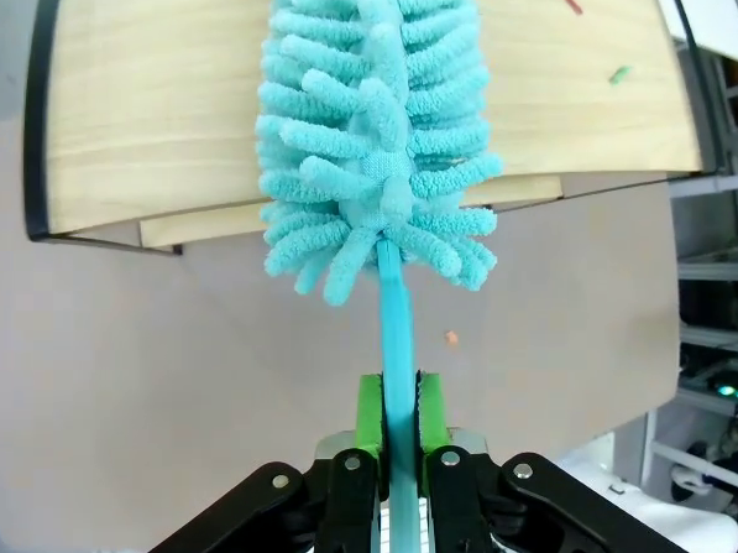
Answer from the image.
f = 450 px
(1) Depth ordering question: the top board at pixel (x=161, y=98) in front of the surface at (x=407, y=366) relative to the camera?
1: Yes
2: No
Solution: 2
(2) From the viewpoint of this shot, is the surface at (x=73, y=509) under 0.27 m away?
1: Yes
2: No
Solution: 2
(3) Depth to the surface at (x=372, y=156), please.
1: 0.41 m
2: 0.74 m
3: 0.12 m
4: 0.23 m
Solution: 3
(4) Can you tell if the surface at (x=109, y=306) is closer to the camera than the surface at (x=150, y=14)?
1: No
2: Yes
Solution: 1
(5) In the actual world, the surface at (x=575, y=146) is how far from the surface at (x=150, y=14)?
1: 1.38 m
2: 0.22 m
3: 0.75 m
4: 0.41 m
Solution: 2
